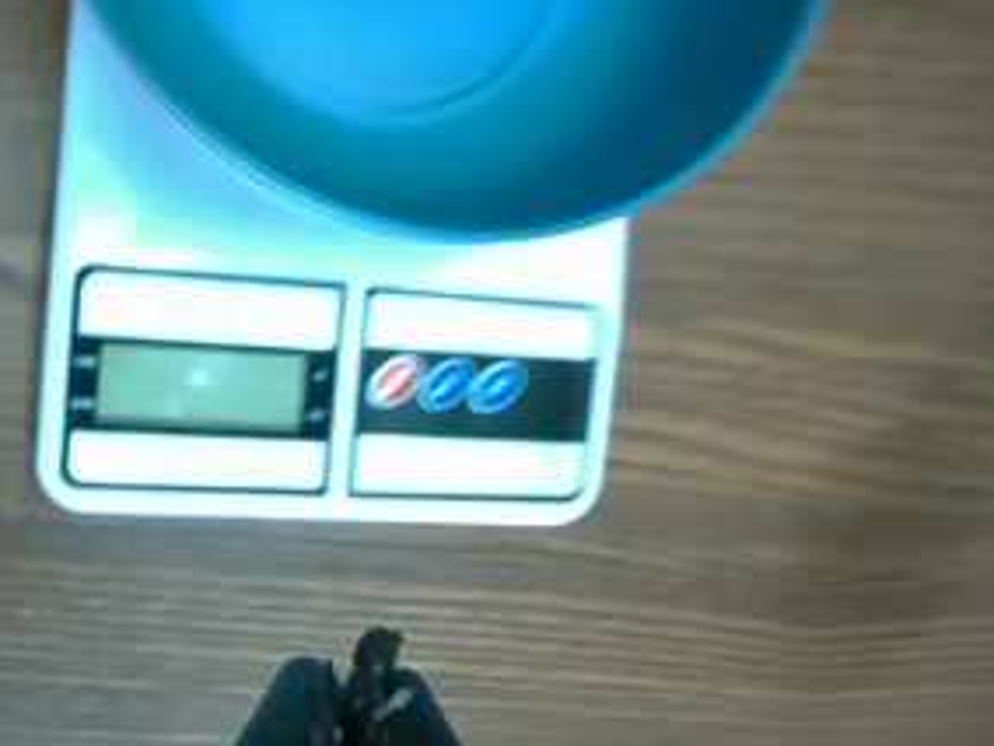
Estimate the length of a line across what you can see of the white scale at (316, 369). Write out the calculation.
Real size ≈ 15.5 cm
Opposite edges: (54, 251), (626, 302)
Size in pixels = √((626 - 54)² + (302 - 251)²) = 574 px
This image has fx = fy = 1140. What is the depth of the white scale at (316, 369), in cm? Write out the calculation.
Depth = focal length · real size / size in pixels = 1140 · 15.5 / 574 = 30.8 cm
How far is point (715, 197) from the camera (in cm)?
35.3
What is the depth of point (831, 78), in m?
0.36
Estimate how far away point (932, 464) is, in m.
0.37
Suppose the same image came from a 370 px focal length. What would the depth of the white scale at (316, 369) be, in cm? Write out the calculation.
Depth = focal length · real size / size in pixels = 370 · 15.5 / 574 = 10.0 cm
